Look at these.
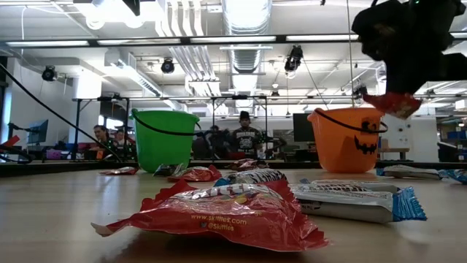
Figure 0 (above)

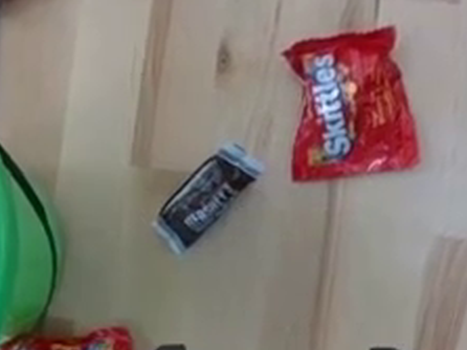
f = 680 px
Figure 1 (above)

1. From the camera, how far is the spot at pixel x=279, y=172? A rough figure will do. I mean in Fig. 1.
39 cm
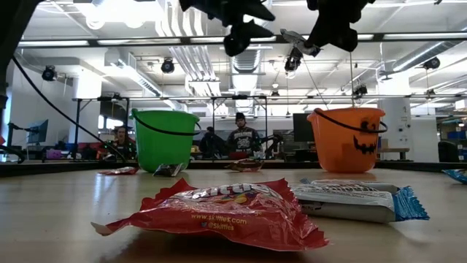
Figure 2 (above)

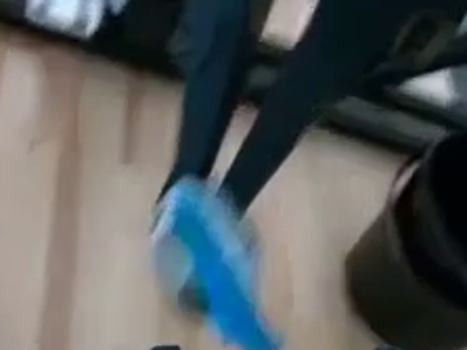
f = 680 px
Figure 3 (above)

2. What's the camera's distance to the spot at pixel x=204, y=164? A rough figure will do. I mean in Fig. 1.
39 cm
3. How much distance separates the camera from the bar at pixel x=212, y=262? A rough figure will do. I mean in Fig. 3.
12 cm
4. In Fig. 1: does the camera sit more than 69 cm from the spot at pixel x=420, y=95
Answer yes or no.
No
